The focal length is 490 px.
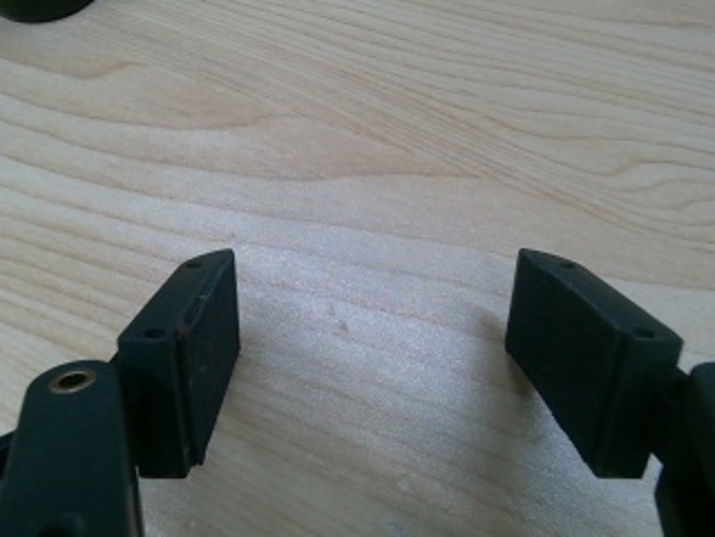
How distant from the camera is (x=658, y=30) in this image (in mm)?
161

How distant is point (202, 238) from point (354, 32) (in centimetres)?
8.7

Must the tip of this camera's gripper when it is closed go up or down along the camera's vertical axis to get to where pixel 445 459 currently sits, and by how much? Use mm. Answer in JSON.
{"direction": "down", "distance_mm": 31}

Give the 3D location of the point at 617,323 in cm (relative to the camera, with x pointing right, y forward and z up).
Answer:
(3.5, 6.7, -0.7)

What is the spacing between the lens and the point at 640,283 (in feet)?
0.381

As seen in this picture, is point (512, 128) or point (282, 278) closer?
point (282, 278)

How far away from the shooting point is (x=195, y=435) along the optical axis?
0.219ft

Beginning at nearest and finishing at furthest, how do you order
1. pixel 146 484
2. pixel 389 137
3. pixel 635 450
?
pixel 635 450
pixel 146 484
pixel 389 137

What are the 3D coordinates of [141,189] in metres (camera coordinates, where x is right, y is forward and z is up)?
(-0.057, 0.125, 0.021)

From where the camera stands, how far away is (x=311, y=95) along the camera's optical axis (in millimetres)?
143

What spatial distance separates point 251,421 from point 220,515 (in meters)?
0.018

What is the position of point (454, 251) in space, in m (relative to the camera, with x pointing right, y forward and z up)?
(0.023, 0.119, 0.004)

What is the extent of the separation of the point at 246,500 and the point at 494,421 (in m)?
0.051

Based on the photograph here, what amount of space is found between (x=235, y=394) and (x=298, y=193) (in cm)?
5.3

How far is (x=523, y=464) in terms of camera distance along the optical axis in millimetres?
96

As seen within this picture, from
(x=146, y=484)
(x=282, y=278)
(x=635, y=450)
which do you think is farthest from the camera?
(x=282, y=278)

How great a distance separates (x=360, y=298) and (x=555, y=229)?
0.171 ft

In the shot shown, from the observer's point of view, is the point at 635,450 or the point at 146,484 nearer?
the point at 635,450

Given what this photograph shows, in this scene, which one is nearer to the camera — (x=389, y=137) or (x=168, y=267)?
(x=168, y=267)

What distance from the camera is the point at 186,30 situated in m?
0.156

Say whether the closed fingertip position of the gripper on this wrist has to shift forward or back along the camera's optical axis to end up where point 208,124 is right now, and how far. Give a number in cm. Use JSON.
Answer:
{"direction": "forward", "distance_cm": 2.3}

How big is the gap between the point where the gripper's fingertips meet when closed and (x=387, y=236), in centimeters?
1.7

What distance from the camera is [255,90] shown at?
14.3cm

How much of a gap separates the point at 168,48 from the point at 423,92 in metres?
0.082

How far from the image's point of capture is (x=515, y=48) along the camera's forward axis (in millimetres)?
155

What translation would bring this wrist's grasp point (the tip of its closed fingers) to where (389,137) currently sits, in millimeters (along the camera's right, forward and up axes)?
(5, 23, 43)

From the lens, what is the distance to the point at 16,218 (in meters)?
0.119
